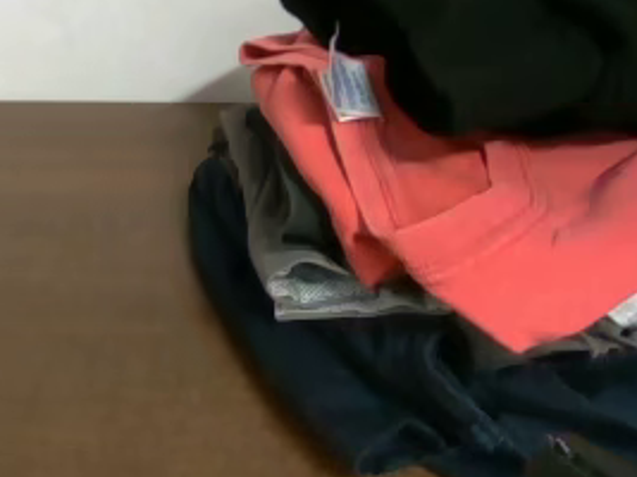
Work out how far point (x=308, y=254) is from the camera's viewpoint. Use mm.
328
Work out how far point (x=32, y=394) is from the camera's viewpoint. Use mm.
329
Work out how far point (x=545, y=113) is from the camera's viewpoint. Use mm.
332
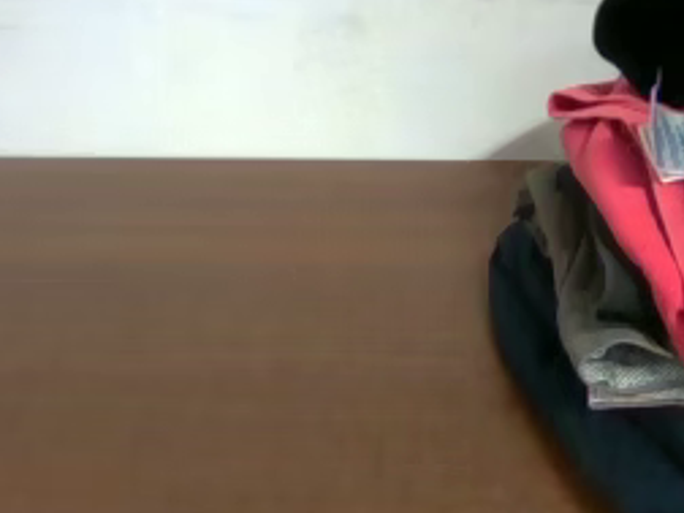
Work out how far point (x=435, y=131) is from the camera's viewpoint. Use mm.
620
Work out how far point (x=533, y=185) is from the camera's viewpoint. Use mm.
456
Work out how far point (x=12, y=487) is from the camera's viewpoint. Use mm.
366
